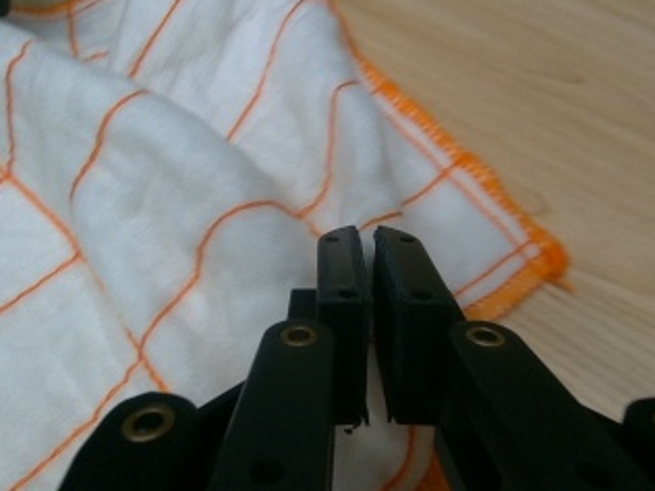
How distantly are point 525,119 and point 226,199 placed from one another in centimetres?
11.7

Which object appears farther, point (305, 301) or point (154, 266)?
point (154, 266)

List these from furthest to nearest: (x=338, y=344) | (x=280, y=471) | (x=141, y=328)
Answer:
(x=141, y=328), (x=338, y=344), (x=280, y=471)

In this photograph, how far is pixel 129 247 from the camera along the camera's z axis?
123 millimetres

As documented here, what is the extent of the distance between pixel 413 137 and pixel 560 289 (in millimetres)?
70

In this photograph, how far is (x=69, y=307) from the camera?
122mm

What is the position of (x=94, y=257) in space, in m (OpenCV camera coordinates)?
(-0.064, 0.003, 0.121)

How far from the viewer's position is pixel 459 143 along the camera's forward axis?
6.41 inches

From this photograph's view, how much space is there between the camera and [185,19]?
7.20 inches

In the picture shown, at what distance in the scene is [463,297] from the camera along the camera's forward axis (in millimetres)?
122

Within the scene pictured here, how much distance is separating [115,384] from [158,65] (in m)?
0.131

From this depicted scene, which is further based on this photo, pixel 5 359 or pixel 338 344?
pixel 5 359

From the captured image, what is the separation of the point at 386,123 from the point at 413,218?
0.147ft

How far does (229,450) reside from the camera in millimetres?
51

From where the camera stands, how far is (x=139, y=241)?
0.405ft

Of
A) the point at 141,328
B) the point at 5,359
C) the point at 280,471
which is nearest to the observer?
the point at 280,471

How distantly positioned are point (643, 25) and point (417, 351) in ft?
0.658

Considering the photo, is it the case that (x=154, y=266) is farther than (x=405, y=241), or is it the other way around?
(x=154, y=266)

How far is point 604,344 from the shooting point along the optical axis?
0.129 m

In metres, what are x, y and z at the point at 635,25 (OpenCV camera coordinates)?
(0.131, -0.094, 0.192)

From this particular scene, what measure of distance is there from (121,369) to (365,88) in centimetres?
13.1

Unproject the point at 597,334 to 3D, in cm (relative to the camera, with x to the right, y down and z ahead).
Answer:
(7.8, 2.6, 13.0)

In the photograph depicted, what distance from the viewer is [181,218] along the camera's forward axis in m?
0.124
